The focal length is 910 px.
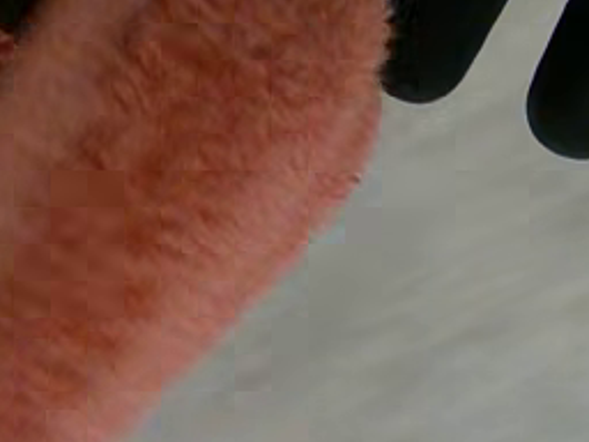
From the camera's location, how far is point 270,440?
0.593 m

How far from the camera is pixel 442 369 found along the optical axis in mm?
565

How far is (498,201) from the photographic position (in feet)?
1.838

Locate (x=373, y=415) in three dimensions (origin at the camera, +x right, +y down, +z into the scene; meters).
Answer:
(0.049, 0.119, 0.576)

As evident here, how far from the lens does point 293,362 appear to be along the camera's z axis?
59.2 cm

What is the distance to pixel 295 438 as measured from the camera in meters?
0.588

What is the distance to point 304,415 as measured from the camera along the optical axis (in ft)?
1.929

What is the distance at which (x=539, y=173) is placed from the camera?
554mm

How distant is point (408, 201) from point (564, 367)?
0.444 ft

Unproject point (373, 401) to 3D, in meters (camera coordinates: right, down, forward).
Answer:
(0.049, 0.111, 0.576)

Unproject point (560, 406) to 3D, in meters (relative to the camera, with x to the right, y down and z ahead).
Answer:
(0.156, 0.108, 0.544)

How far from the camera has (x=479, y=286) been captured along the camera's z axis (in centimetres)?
56.1

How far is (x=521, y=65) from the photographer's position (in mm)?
563
